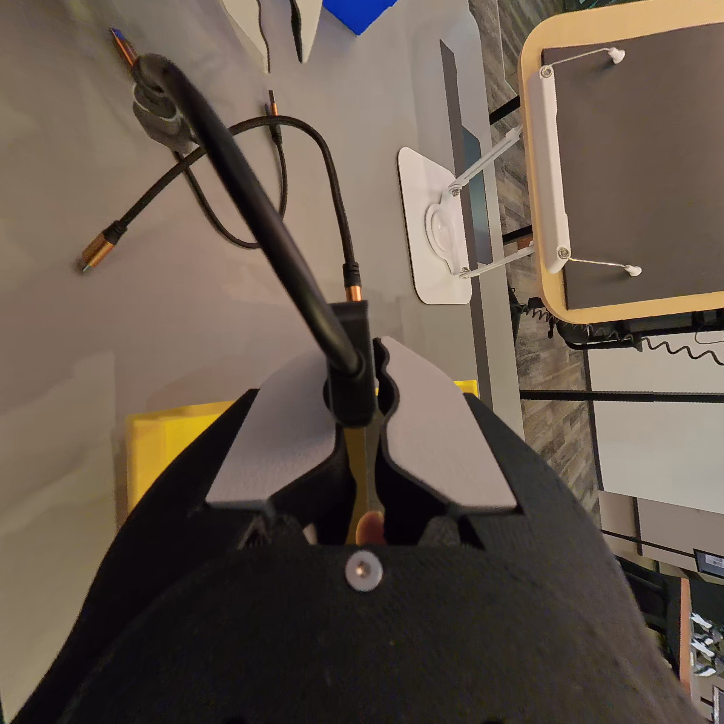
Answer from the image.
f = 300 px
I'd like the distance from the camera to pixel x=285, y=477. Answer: Approximately 0.07 meters.
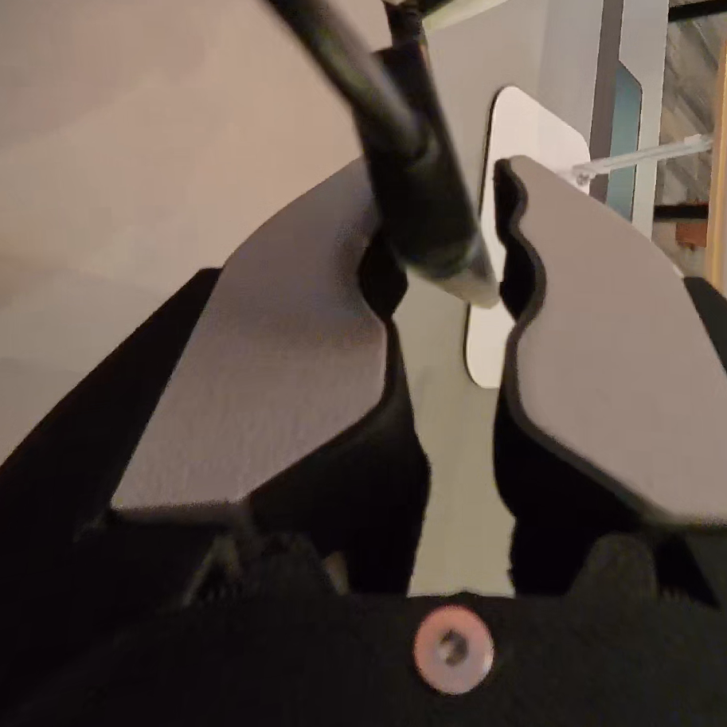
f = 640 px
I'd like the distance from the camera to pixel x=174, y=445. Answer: Approximately 0.08 meters.
